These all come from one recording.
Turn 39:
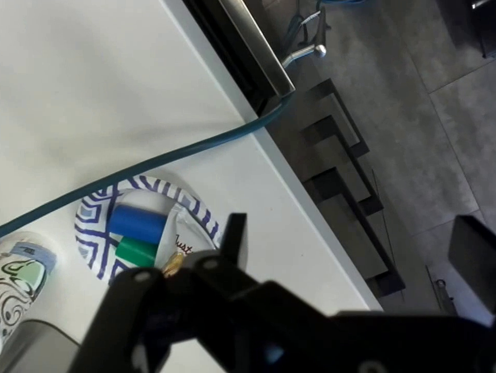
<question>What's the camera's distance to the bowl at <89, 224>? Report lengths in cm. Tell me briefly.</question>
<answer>Around 37.8 centimeters.</answer>
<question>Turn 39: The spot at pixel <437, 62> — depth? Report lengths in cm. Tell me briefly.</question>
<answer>Looks like 106.3 centimeters.</answer>
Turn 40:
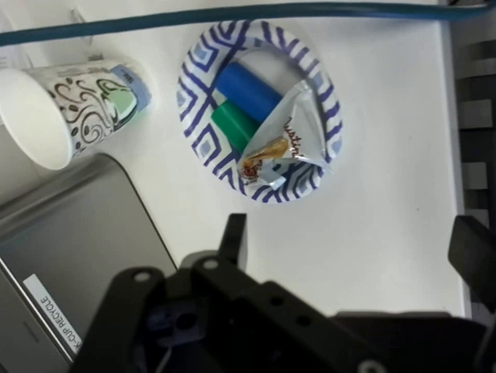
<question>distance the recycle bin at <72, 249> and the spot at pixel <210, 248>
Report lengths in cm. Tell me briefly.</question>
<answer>I get 15.2 centimeters.</answer>
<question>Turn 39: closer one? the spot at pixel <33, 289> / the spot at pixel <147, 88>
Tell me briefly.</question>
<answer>The closer one is the spot at pixel <147, 88>.</answer>
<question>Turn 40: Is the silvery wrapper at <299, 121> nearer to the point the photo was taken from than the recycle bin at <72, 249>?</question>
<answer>Yes.</answer>
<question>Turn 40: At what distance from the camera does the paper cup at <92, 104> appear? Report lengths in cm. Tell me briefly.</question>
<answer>The paper cup at <92, 104> sits about 33.3 centimeters away.</answer>
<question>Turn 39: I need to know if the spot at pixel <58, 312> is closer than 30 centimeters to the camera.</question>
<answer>No.</answer>
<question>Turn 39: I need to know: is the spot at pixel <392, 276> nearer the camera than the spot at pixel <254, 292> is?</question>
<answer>No.</answer>
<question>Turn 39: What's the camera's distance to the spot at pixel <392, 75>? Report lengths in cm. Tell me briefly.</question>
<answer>Estimated at 110.3 centimeters.</answer>
